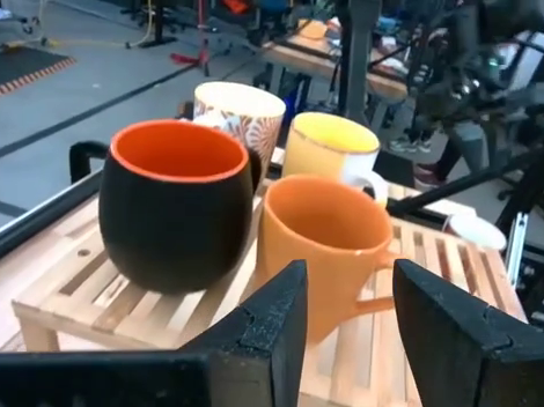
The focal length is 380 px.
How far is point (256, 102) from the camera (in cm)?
36.6
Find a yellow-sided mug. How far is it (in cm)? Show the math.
Pixel: (338, 161)
Edges: (288, 139), (374, 164)
Apparent size = √((374 − 288)² + (164 − 139)²) = 90 px
Real size ≈ 8.3 cm
Distance = focal length × real size ÷ apparent size = 380 × 8.3 ÷ 90 = 35.0 cm
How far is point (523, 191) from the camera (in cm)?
72.5
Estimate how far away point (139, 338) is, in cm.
24.9
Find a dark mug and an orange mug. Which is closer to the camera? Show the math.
Dark mug: pixel (181, 180), depth ≈ 21.8 cm
Orange mug: pixel (325, 226), depth ≈ 27.7 cm
Compare the depths: 21.8 < 27.7
Answer: dark mug
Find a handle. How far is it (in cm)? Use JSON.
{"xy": [381, 304], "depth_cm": 26.6}
